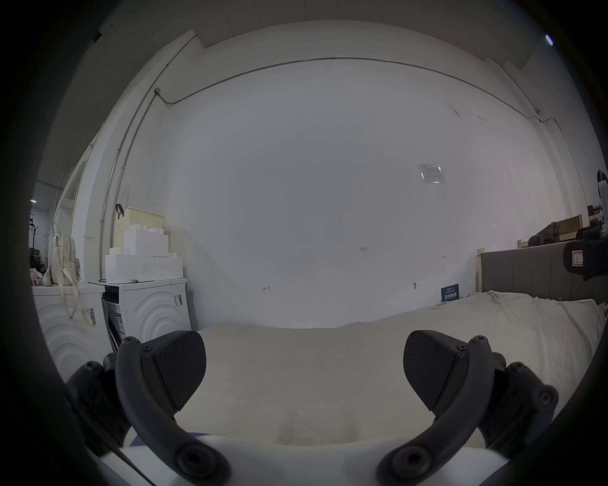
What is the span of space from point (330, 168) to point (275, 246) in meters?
0.659

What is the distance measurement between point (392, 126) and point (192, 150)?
5.920ft

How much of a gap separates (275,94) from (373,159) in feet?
3.716

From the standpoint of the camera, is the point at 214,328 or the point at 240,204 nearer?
the point at 214,328

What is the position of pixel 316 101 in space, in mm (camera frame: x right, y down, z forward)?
(107, -1243, 1247)

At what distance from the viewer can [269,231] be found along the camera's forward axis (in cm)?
117.6

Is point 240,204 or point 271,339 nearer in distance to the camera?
point 271,339

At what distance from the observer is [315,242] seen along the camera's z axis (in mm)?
1134

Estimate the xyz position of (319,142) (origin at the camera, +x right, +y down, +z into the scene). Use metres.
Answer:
(0.113, -0.755, 1.204)

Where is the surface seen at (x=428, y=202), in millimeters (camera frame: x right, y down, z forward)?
(889, -297, 1073)

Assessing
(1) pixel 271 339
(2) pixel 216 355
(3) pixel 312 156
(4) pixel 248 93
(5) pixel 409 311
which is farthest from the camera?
(4) pixel 248 93

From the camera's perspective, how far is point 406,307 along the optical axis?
3.335 ft

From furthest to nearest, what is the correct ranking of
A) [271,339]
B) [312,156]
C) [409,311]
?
[312,156] → [409,311] → [271,339]

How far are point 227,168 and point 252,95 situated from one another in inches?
34.67

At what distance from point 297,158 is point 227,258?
0.871m

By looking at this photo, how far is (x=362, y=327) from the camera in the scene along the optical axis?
2.977ft

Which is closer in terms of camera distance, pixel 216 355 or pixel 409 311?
pixel 216 355

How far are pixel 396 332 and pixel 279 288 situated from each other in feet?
2.432

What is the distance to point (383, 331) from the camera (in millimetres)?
783

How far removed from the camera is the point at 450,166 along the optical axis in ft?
3.519

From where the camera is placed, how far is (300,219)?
116.1 cm

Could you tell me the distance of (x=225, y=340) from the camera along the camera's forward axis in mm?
809

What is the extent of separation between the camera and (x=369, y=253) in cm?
108.7
